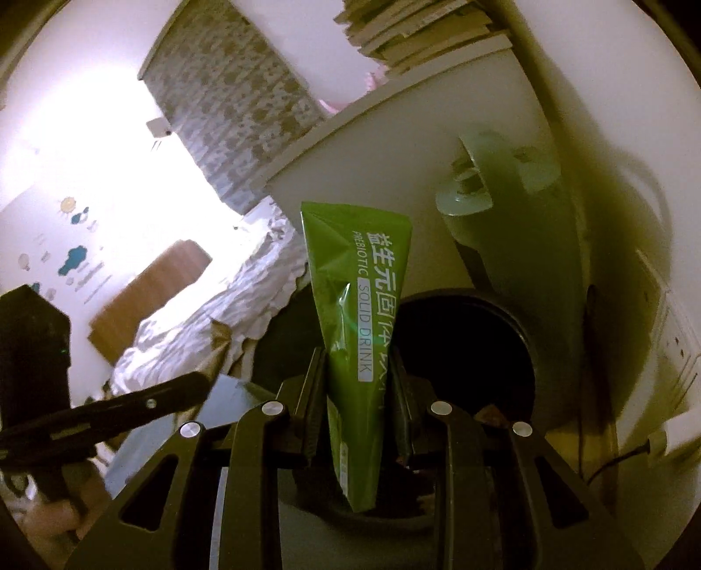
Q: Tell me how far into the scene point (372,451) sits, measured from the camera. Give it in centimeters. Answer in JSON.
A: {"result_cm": 9.9}
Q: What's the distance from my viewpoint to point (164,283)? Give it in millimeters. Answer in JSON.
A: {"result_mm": 2235}
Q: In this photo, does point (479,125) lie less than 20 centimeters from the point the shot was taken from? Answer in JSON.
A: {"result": false}
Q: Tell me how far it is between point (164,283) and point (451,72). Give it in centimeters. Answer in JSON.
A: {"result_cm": 280.4}
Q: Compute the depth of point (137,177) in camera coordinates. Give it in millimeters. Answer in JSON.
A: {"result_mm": 2086}
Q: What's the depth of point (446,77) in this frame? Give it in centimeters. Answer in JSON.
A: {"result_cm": 31.1}
